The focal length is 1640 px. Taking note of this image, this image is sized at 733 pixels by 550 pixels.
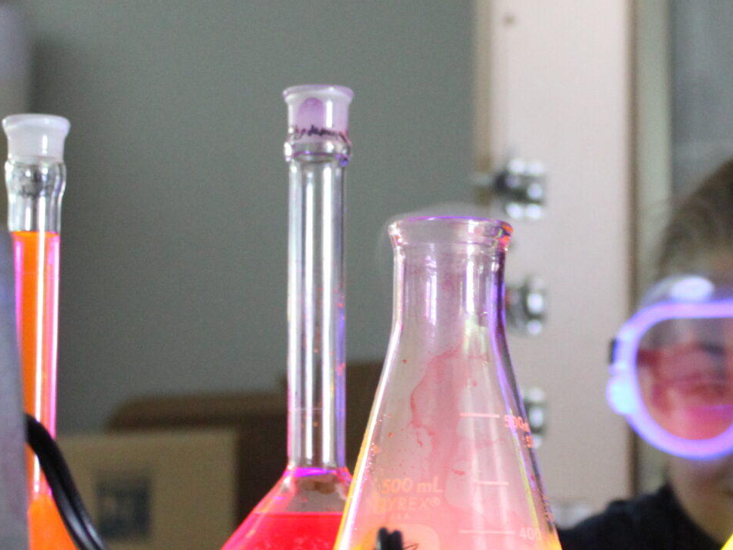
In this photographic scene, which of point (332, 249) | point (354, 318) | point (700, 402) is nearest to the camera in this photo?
point (332, 249)

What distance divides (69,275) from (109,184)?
210mm

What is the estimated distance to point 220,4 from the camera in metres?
3.24

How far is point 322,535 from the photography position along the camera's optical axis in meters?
0.64

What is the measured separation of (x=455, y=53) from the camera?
300cm

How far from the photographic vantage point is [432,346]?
59 cm

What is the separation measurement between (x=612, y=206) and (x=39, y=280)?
1640 mm

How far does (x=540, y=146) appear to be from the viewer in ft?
6.94

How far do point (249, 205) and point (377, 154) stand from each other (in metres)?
0.31

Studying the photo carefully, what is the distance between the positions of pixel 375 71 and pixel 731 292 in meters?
1.48

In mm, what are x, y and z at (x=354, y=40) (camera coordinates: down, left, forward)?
(-436, 21, 3087)

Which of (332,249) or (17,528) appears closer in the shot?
(17,528)

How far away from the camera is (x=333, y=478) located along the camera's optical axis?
0.67 metres

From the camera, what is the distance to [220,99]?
10.6 ft

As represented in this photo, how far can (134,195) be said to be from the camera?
3287 millimetres

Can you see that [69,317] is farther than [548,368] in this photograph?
Yes

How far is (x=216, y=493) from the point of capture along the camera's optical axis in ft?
8.88

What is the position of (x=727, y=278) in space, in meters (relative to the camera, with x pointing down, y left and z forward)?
(0.00, -0.38, 1.71)

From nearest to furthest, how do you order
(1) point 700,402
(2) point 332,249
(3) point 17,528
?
(3) point 17,528 → (2) point 332,249 → (1) point 700,402

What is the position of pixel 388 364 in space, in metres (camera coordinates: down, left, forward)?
(0.03, -0.01, 0.60)

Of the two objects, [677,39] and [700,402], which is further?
[677,39]

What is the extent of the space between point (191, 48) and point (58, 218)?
2619 millimetres

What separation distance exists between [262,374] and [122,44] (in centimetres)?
74
